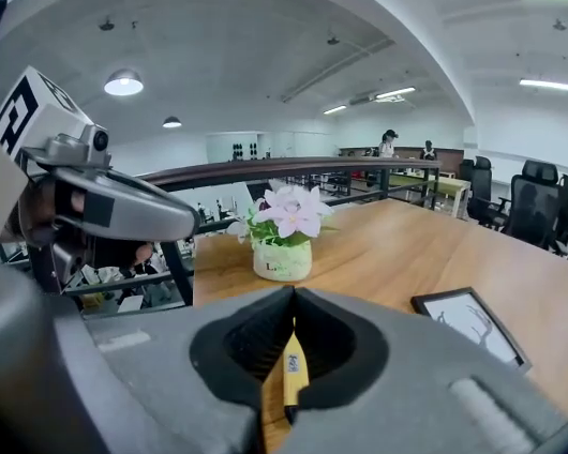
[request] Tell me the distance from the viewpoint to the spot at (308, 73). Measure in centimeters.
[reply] Approximately 317.7 centimeters.
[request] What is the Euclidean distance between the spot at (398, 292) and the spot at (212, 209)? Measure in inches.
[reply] Approximately 201.1 inches.
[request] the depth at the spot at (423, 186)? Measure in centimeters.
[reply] Approximately 163.8 centimeters.
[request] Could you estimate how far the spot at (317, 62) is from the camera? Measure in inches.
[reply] Approximately 105.6 inches.
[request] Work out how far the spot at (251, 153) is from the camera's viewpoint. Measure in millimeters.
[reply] Approximately 5478 millimeters.
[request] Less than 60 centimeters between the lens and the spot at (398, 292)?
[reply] Yes.
